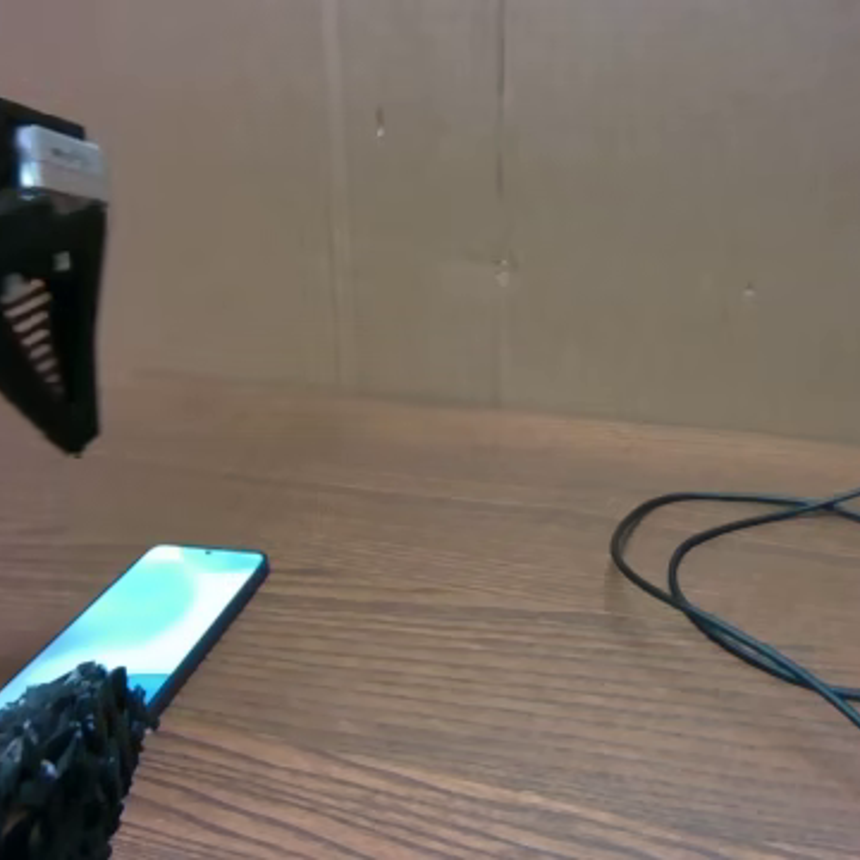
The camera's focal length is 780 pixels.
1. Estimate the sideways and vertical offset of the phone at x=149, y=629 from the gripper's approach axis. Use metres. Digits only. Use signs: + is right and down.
-0.19, 0.18
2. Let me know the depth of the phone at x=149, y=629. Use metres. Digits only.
0.38
